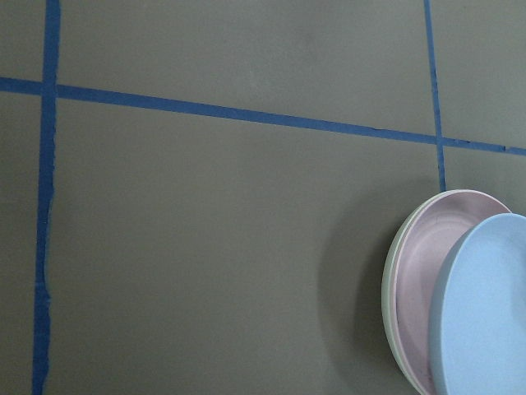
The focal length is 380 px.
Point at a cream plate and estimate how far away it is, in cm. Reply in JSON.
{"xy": [387, 300], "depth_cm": 35.9}
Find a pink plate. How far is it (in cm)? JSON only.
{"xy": [416, 280], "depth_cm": 39.4}
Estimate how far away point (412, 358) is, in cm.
37.4
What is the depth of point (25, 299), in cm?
25.5
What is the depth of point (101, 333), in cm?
27.3
